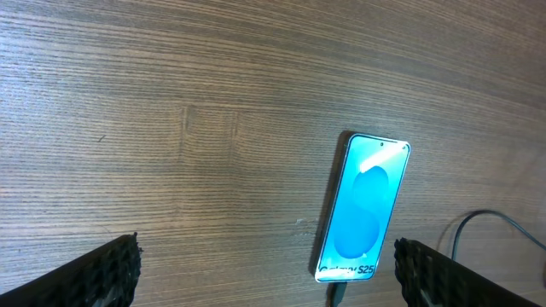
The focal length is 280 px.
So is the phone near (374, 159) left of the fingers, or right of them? right
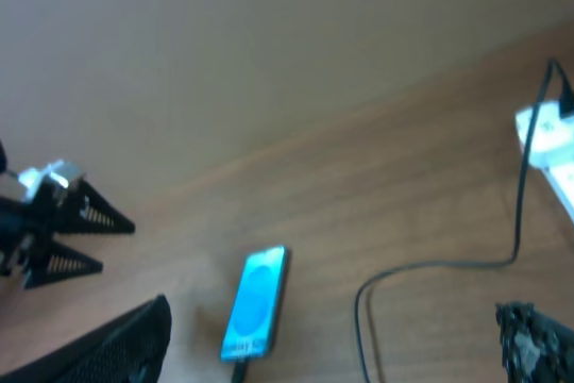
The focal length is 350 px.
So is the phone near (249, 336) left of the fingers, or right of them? left
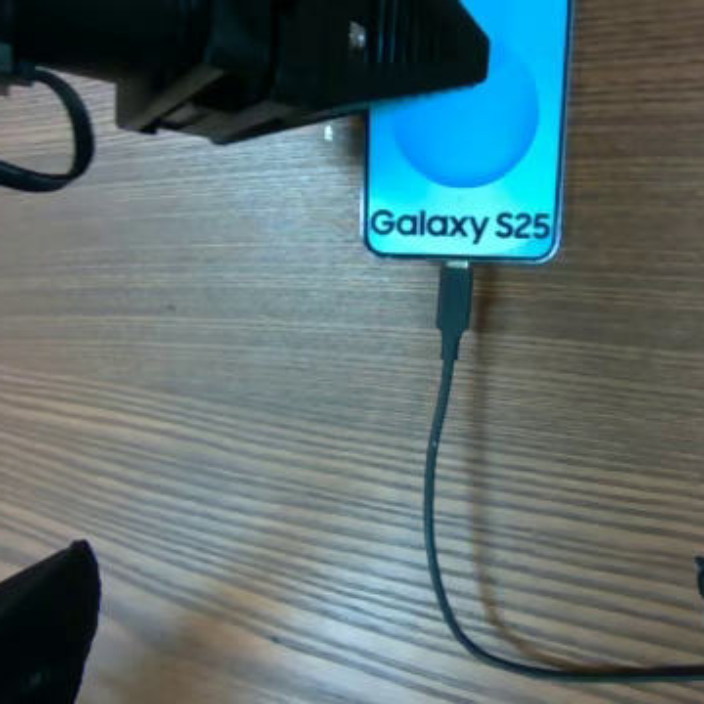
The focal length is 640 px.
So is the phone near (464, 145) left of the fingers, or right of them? right
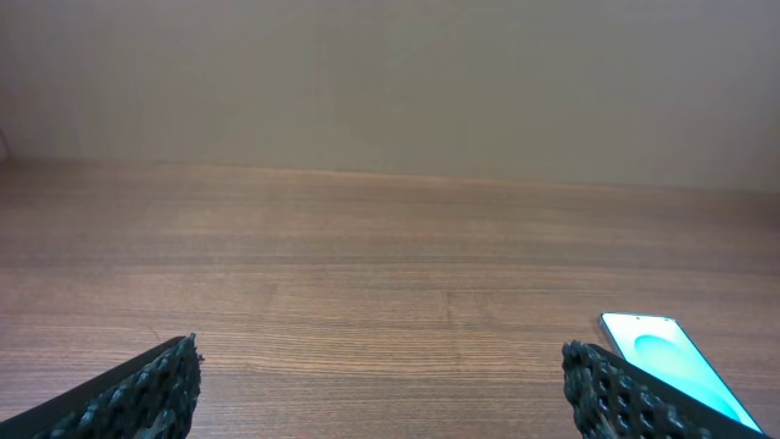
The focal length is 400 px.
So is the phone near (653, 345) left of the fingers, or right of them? right
